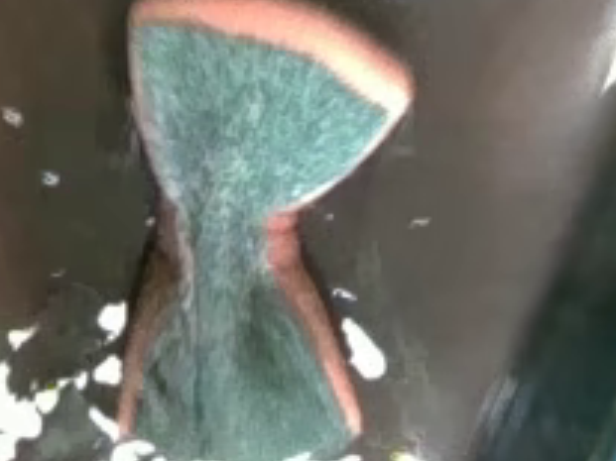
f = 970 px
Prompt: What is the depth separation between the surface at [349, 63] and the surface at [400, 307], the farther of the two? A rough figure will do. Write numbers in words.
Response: Four centimetres

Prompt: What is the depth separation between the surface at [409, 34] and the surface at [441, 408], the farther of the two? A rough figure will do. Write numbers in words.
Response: Three centimetres

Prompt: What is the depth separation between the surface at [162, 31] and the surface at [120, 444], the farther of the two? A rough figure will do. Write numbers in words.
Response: Five centimetres

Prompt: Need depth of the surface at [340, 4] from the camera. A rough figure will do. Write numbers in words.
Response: Twenty centimetres

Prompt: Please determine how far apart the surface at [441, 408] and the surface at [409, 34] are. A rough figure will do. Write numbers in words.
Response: Nine centimetres

